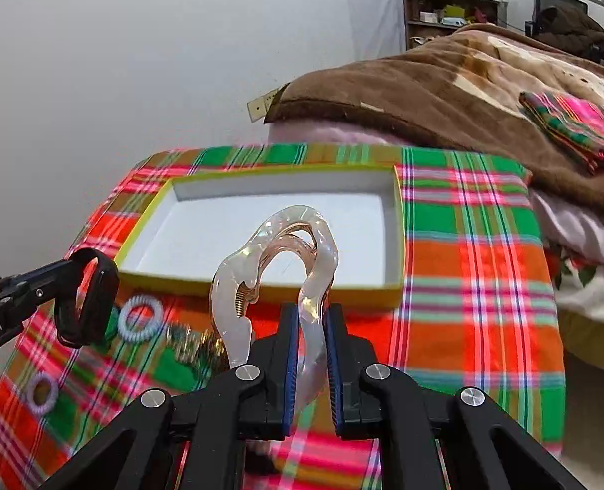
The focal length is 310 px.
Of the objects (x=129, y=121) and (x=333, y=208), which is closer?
(x=333, y=208)

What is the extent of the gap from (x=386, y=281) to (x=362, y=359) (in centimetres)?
17.4

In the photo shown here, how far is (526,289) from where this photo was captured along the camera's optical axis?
0.682 feet

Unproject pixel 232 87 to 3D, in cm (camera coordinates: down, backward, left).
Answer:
(-61.0, -105.9, 27.5)

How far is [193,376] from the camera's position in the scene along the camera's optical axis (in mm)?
220

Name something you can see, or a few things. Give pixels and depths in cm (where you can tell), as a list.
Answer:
- box [261,287]
- white coil tie [141,317]
- brown blanket [460,90]: 49.7 cm
- folded plaid cloth [595,130]
- lilac coil tie [42,394]
- bead chain [191,342]

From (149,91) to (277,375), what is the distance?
41.17 inches

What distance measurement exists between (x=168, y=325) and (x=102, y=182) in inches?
32.69

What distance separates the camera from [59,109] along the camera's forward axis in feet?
2.013

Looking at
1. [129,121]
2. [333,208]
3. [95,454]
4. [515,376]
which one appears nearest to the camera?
[95,454]

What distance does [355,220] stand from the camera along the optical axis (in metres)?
0.301

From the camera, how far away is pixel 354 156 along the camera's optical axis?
377 millimetres

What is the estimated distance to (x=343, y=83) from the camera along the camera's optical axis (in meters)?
0.496

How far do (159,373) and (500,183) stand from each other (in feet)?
1.319

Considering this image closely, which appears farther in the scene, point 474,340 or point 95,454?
point 474,340

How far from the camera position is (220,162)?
1.414 feet

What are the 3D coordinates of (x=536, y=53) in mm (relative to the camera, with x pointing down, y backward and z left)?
(-869, -876, -1068)

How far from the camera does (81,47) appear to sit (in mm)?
573
